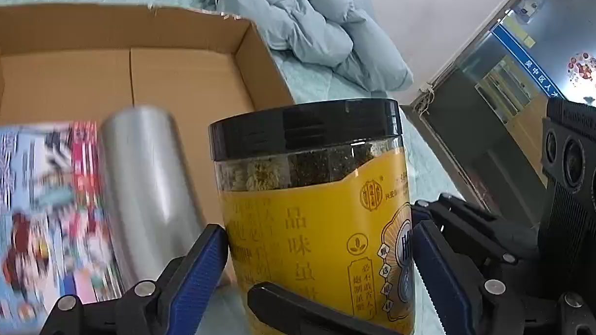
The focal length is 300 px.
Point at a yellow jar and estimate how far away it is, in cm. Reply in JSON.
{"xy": [312, 180], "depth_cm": 9.6}
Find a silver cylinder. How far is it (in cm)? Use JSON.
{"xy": [151, 209], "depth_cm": 19.5}
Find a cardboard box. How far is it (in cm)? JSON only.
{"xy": [103, 74], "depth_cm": 31.3}
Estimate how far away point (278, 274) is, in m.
0.10
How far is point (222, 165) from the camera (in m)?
0.11
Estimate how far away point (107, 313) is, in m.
0.06
